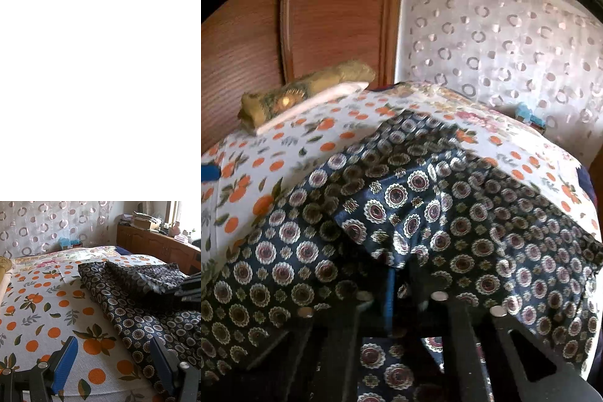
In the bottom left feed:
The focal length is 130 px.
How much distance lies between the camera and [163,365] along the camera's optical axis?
7.5 centimetres

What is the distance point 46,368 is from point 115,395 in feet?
0.30

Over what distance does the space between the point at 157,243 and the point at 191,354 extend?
170.4 cm

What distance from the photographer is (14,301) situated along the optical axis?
24.6 centimetres

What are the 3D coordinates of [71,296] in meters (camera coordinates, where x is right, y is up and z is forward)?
(-0.059, 0.011, 0.265)

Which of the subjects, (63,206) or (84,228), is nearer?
(63,206)

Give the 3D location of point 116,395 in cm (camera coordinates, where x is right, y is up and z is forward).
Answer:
(1.5, -10.2, 11.9)

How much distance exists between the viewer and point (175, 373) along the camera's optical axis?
0.204ft

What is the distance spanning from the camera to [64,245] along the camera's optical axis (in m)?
1.79

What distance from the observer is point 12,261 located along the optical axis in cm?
107.2

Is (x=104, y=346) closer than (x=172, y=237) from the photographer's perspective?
Yes

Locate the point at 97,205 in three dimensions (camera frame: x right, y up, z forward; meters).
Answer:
(-0.083, 1.513, 1.714)

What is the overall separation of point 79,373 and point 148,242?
6.095 ft

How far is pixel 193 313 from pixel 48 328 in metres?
0.25

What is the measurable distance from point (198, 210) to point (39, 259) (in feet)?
6.77

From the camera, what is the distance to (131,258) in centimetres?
45.8

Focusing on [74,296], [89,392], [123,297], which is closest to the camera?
[89,392]

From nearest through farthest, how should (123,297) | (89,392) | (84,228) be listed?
(89,392) → (123,297) → (84,228)

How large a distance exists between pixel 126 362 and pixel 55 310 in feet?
0.49

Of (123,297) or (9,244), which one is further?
(9,244)

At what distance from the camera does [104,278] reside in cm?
27.0

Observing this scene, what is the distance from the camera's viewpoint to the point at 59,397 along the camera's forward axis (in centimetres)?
11.5

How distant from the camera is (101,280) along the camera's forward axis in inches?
10.33
